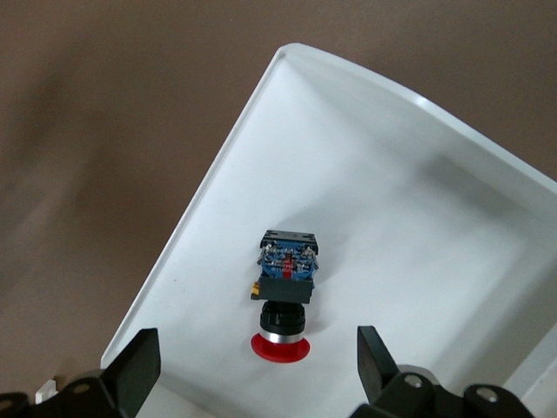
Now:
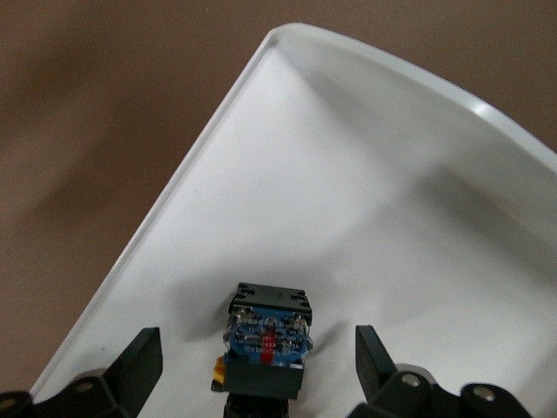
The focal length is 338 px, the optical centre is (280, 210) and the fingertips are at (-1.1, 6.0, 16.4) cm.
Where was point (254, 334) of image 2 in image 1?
[278, 259]
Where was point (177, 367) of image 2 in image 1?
[228, 285]
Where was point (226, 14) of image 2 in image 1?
[247, 22]
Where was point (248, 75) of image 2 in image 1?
[266, 81]
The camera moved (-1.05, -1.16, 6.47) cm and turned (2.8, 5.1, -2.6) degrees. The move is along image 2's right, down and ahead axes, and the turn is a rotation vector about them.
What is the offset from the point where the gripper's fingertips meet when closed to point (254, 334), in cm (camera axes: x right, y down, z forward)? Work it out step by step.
Match in image 1: (278, 259)
Lens distortion: small
With the camera's turn undone = (278, 259) rotated by (-2.8, -5.1, 2.6) degrees = (245, 275)
Disparity in y = 275 − 334 = -59 px
Pixels from centre = 275 − 210 = 65 px
Depth = (focal length × move down − pixels from centre × move ahead) ÷ disparity = (338 × (-1.16) − 65 × 6.47) ÷ (-59) = (-392.08 − 420.55) ÷ (-59) = -812.63 ÷ (-59) = 13.8 cm
Right of the camera = (x − centre x) × depth ÷ focal length = (254 − 280) × 13.8 ÷ 338 = -1.1 cm
Down from the camera = (y − centre y) × depth ÷ focal length = (334 − 210) × 13.8 ÷ 338 = 5.1 cm
Offset = (right, down, depth) − fingertips = (-1.1, 5.1, 13.8) − (-1.1, 6.0, 16.4) = (0.0, -0.9, -2.6) cm
Is that point where the fingertips would close? maybe
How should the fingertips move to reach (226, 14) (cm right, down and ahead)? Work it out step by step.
Match in image 1: (247, 22)
Lens distortion: small
With the camera's turn undone = (247, 22) rotated by (-2.8, -5.1, 2.6) degrees = (226, 39)
Disparity in y = 39 − 14 = 25 px
Pixels from centre = 39 − 210 = -171 px
Depth = (focal length × move down − pixels from centre × move ahead) ÷ disparity = (338 × (-1.16) − (-171) × 6.47) ÷ 25 = (-392.08 − (-1106.37)) ÷ 25 = 714.29 ÷ 25 = 28.6 cm
Right of the camera ≈ -4.6 cm
Down from the camera ≈ -16.7 cm
Offset = (right, down, depth) − fingertips = (-4.6, -16.7, 28.6) − (-1.1, 6.0, 16.4) = (-3.5, -22.7, 12.2) cm
Is that point where the fingertips would close? no
